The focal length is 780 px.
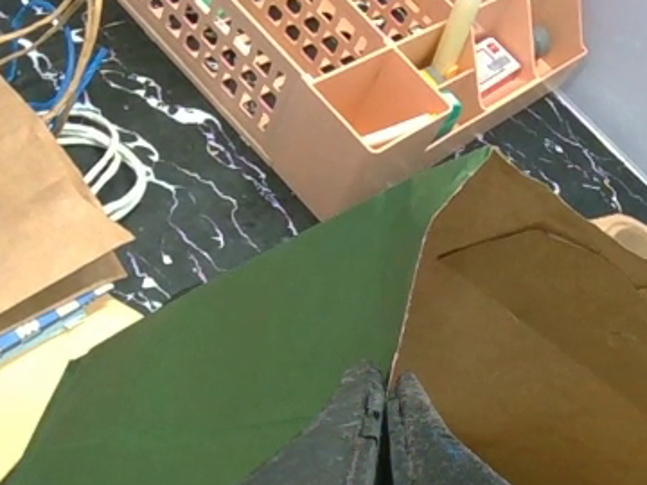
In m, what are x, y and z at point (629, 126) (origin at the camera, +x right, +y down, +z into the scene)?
(0.294, -0.111, 0.726)

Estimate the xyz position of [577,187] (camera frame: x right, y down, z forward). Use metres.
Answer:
(0.222, -0.048, 0.664)

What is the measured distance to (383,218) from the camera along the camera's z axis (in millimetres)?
161

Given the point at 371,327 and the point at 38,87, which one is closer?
the point at 371,327

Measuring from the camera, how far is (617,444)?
0.860 ft

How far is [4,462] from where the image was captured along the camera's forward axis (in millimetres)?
403

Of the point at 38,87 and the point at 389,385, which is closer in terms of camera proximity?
the point at 389,385

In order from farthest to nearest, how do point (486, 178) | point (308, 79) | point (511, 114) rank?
point (511, 114)
point (308, 79)
point (486, 178)

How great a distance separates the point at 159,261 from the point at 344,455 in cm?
41.7

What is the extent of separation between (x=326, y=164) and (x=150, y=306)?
0.479ft

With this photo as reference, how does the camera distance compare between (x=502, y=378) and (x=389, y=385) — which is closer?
(x=389, y=385)

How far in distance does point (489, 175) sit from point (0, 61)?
16.71 inches

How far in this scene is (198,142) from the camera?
55.9 cm

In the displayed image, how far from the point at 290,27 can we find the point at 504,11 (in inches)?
6.89

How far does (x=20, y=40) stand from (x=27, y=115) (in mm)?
127

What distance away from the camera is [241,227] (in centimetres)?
53.3

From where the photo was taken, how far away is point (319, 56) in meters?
0.605

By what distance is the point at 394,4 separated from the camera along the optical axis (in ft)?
2.163

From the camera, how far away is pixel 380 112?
22.73 inches

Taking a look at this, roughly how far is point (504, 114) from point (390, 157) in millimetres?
184

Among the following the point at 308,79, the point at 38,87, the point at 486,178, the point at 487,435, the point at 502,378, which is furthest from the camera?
the point at 38,87

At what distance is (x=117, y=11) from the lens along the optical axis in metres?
0.602

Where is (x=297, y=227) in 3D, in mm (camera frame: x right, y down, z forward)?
(-17, -10, 546)
